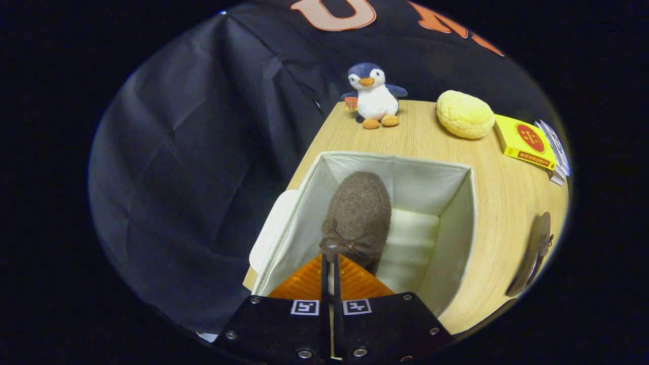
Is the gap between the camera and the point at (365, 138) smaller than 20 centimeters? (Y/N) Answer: N
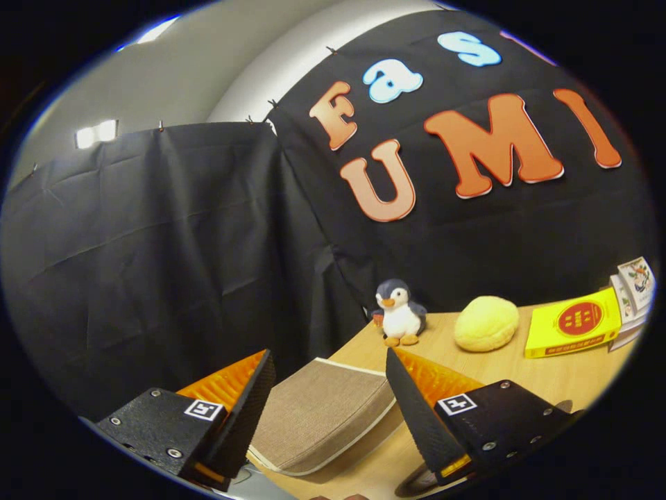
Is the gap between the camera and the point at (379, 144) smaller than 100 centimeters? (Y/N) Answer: Y
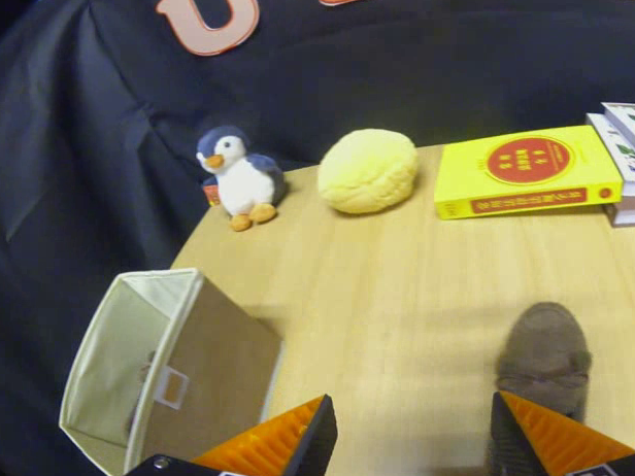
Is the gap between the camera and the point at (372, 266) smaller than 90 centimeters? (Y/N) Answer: Y
